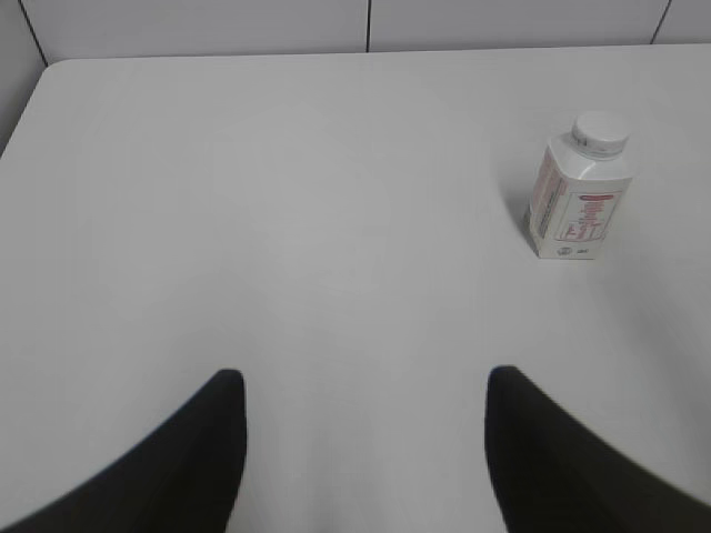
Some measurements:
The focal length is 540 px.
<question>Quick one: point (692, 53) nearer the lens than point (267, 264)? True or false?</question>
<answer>False</answer>
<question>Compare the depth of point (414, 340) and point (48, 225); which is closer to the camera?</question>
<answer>point (414, 340)</answer>
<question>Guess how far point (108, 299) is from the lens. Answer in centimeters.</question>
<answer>42.6</answer>
